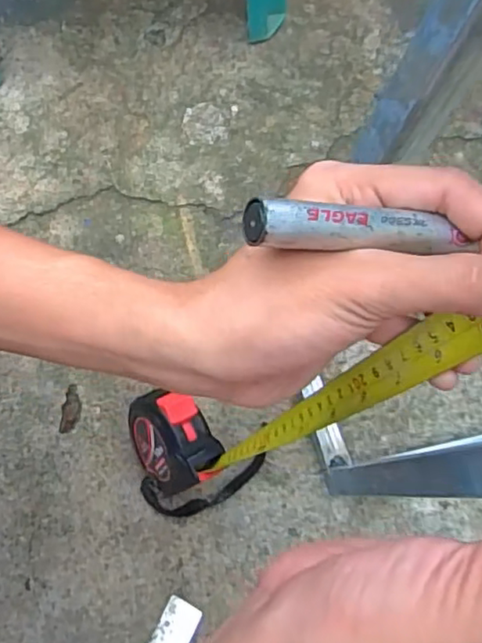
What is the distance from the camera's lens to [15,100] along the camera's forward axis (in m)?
0.575

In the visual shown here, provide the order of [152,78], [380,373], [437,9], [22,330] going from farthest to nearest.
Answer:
[152,78] > [380,373] > [22,330] > [437,9]

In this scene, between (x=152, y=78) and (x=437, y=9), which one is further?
(x=152, y=78)

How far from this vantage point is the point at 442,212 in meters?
0.217

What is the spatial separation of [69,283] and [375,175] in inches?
4.93

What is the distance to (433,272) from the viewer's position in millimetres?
197

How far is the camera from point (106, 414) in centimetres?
50.7

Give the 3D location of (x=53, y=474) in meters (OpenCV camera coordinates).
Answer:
(-0.161, 0.126, 0.488)

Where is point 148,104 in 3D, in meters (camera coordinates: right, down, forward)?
(-0.101, -0.234, 0.591)

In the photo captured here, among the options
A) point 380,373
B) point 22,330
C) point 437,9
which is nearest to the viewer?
point 437,9

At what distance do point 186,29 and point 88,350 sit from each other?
0.517 meters

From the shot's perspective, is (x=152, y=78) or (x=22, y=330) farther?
(x=152, y=78)

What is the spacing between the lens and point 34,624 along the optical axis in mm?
460

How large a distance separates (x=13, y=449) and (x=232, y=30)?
493mm

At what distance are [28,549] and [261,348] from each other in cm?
36.3

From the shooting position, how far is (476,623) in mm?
158

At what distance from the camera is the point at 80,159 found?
567 mm

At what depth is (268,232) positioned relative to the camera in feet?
0.617

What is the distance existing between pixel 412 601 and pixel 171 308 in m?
0.115

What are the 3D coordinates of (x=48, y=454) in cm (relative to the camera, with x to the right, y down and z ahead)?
(-16.7, 11.1, 49.1)

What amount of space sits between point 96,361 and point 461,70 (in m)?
0.172

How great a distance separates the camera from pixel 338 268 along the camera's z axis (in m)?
0.204
